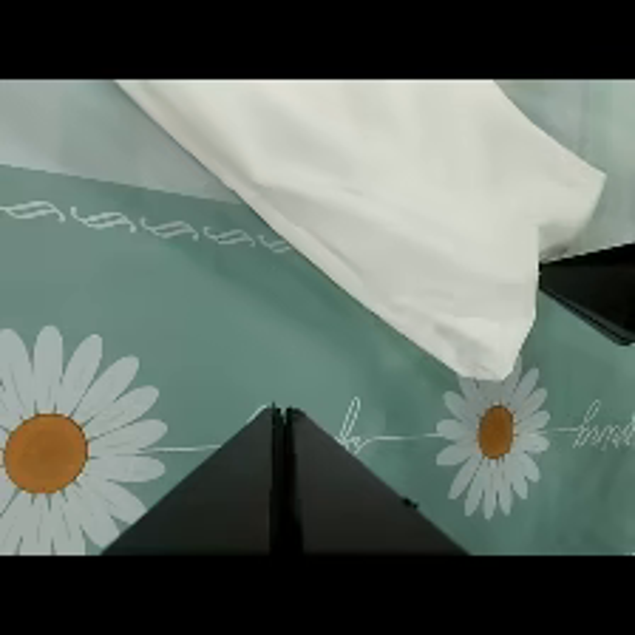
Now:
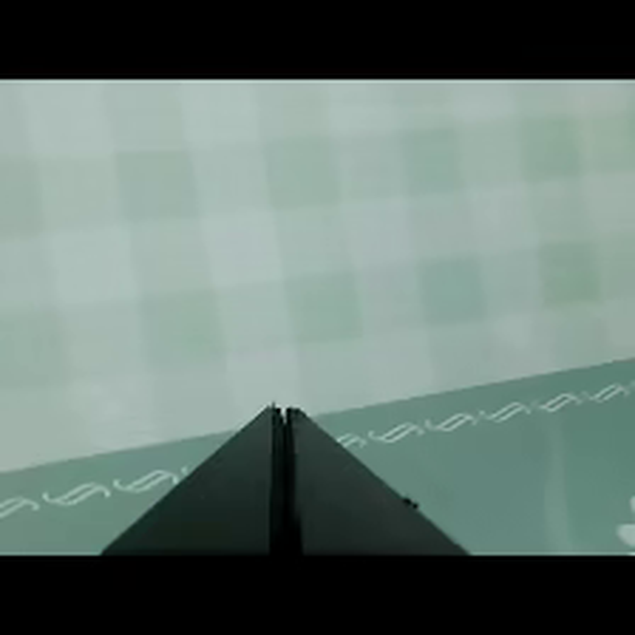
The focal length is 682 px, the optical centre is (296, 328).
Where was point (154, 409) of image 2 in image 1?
[49, 127]
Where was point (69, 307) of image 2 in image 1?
out of view
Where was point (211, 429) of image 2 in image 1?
[105, 170]
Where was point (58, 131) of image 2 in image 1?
out of view
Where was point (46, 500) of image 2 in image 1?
out of view
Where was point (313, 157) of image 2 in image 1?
out of view
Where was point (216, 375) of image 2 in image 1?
[122, 117]
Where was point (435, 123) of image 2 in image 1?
out of view
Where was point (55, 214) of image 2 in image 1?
out of view
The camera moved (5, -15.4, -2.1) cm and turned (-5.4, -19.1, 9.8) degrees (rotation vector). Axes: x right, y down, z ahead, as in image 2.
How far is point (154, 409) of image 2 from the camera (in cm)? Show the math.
Same point in image 1: (49, 127)
Lens distortion: small
Corrected for the turn = (49, 127) rotated by (5.4, 19.1, -9.8) degrees = (248, 96)
Shift in y = 96 − 409 = -313 px
Pixels from centre = 96 − 328 = -232 px
Depth = (focal length × move down − pixels from centre × move ahead) ÷ shift = (682 × (-15.4) − (-232) × (-2.1)) ÷ (-313) = (-10502.8 − 487.2) ÷ (-313) = -10990 ÷ (-313) = 35.1 cm
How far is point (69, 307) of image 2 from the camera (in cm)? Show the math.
Same point in image 1: out of view, so can't triangulate
Estimated depth ≈ 34.2 cm
